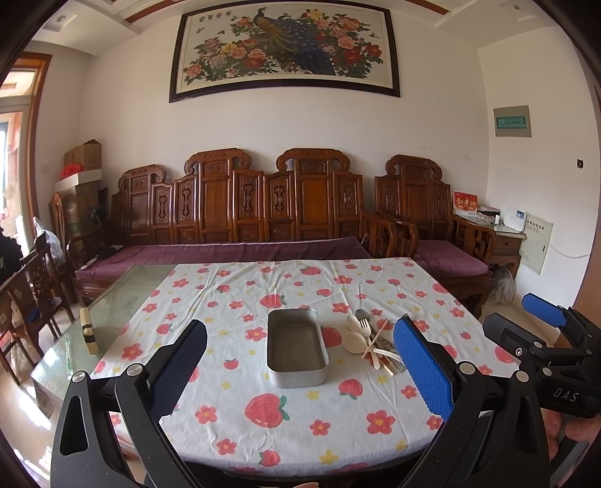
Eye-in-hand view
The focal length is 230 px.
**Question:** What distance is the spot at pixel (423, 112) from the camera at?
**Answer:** 140.9 centimetres

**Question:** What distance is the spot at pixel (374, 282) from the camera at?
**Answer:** 80.9 centimetres

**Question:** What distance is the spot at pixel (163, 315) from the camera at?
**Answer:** 60.7 centimetres

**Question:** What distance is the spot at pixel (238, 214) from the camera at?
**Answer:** 156.4 centimetres

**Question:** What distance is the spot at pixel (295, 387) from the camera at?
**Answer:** 40.6 centimetres

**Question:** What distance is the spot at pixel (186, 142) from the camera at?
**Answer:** 145.6 centimetres

